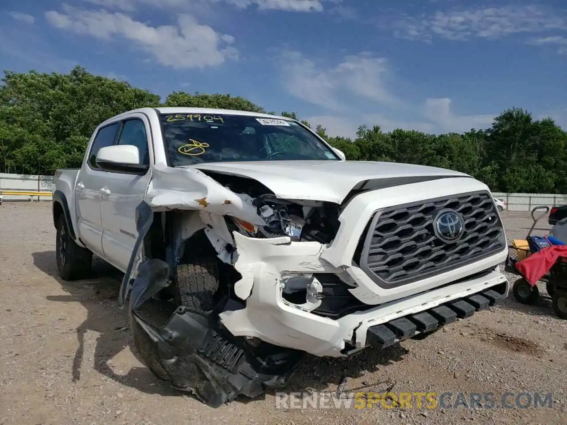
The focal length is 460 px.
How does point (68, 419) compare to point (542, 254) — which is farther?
point (542, 254)

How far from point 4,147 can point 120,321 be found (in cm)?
2862

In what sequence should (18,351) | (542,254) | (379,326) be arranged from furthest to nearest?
1. (542,254)
2. (18,351)
3. (379,326)

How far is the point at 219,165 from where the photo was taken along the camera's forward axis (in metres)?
3.16

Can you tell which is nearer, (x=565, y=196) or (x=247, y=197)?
(x=247, y=197)

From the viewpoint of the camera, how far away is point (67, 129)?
29531 mm

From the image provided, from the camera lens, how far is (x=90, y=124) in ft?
93.7

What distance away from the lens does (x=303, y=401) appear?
113 inches

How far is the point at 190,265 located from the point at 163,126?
1503 mm

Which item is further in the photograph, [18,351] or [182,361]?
[18,351]

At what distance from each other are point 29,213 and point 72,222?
13.3 meters

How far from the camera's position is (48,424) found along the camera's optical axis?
102 inches

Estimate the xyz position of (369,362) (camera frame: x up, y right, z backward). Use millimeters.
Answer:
(-1117, 640, -3445)

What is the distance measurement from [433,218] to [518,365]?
1622 millimetres

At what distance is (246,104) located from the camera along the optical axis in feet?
111

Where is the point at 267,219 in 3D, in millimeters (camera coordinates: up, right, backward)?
(-40, -88, -2512)

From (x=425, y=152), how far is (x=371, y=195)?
42.5 meters

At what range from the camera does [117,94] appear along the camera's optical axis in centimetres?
2888

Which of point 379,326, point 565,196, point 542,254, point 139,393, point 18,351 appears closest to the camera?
point 379,326

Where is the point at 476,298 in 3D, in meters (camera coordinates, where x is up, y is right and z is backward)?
(-0.54, 1.23, -2.94)

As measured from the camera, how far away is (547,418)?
273 cm

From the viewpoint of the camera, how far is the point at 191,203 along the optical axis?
8.52 feet

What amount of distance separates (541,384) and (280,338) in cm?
195
